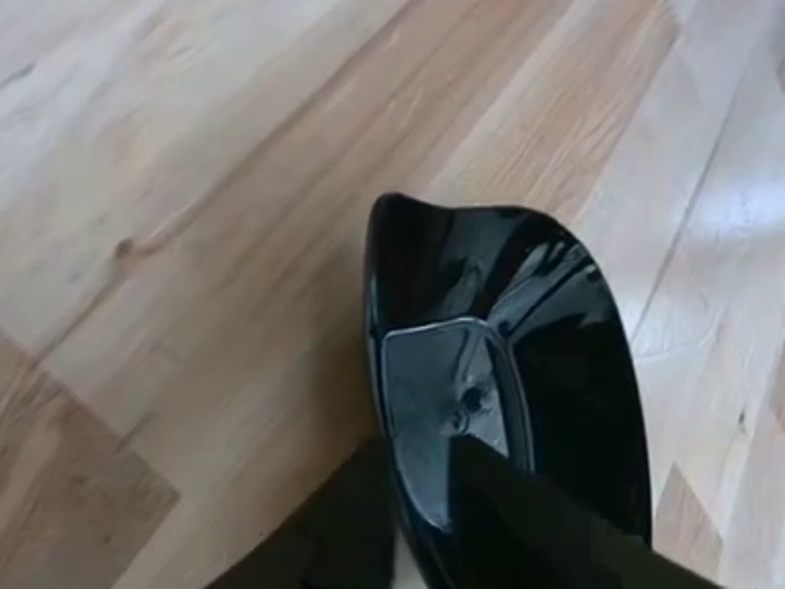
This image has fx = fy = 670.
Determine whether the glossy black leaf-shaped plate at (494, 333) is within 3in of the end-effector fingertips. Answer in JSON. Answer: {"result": true}
